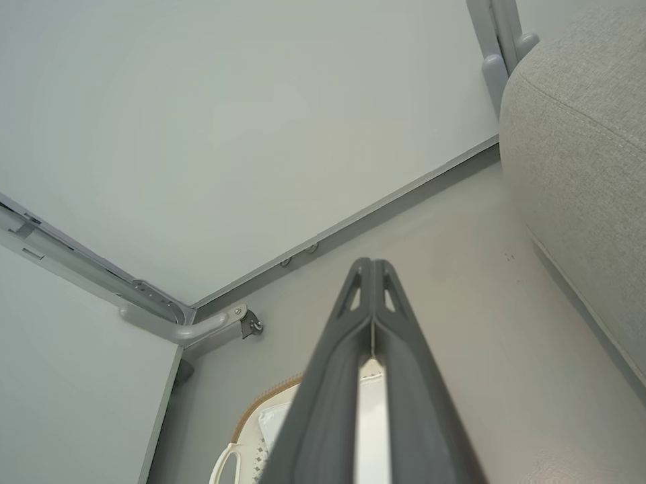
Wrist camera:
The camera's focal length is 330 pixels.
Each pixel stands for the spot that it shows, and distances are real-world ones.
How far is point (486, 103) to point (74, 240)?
96.1 centimetres
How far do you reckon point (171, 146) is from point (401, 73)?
46.3 centimetres
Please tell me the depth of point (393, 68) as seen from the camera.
58.7 centimetres
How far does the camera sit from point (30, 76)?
58.1 centimetres
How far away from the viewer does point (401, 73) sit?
59.3 centimetres
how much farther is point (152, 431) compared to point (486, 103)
10.4 centimetres
